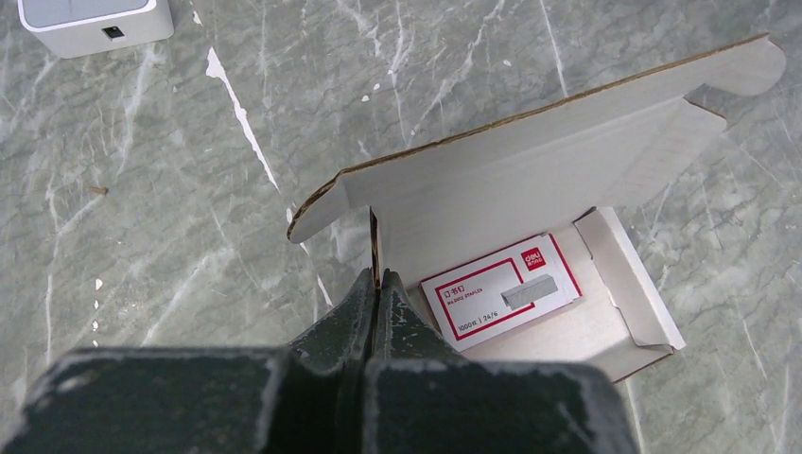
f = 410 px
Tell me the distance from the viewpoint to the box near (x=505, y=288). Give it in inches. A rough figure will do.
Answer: 8 in
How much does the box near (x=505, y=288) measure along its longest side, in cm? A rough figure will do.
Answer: 7 cm
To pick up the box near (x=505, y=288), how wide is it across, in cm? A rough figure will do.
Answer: 4 cm
